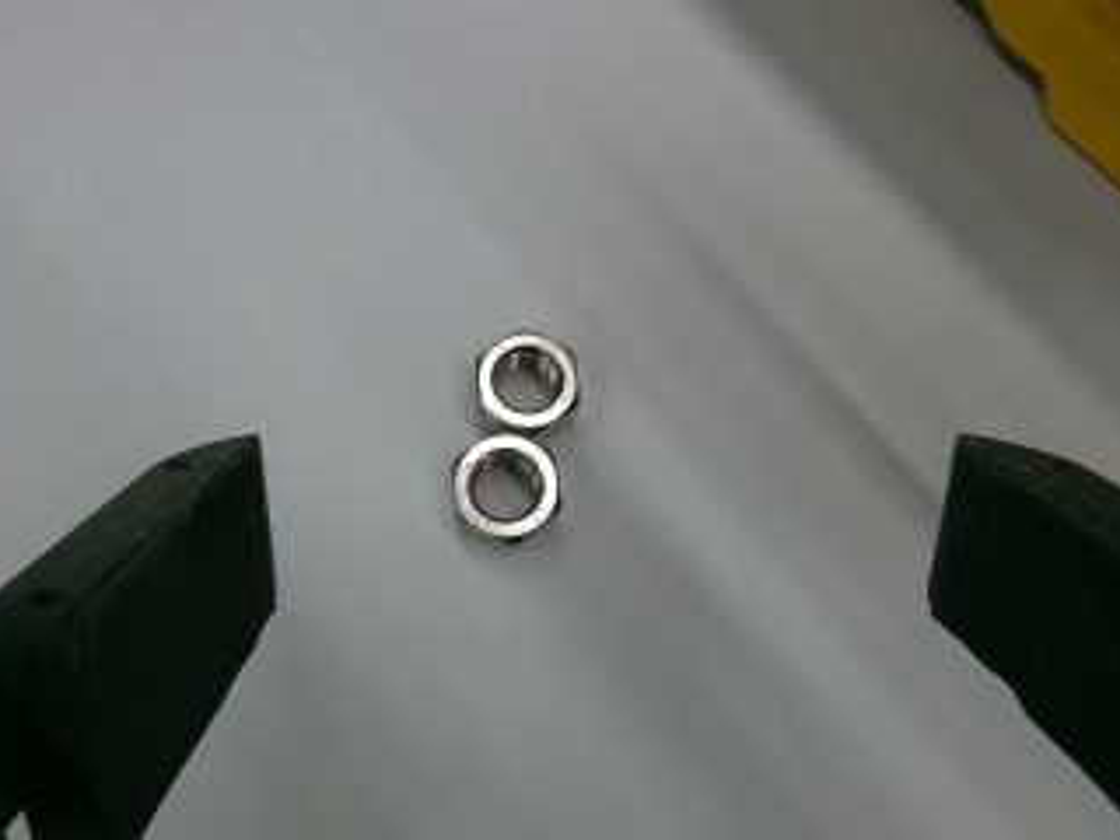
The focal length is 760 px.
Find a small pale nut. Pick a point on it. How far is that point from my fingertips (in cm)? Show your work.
Where the fingertips would meet: pixel (594, 464), depth: about 11.2 cm
Small pale nut: pixel (512, 453), depth: about 15.6 cm
Forward = object depth - fingertip depth = 15.6 - 11.2 = 4.4 cm
Right of the fingertips: about -1.3 cm
Down from the fingertips: about 0.0 cm
Distance = sqrt(forward^2 + right^2 + down^2) = sqrt(4.4^2 + (-1.3)^2 + 0.0^2) = 4.6 cm
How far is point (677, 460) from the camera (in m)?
0.164
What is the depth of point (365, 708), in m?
0.147
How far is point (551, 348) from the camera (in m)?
0.161
